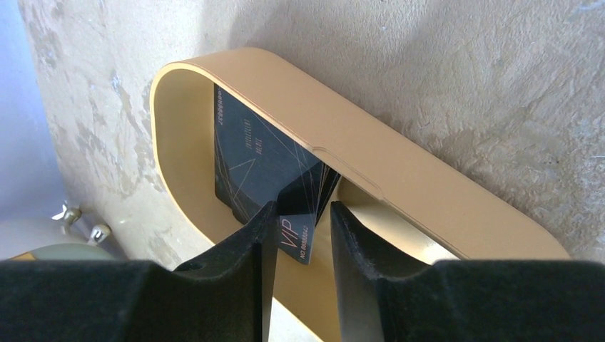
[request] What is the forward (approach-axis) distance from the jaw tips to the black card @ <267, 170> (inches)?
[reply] 0.4 inches
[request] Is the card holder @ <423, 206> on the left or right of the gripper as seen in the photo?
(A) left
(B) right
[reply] B
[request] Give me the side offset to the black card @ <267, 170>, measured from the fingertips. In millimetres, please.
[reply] left 17 millimetres
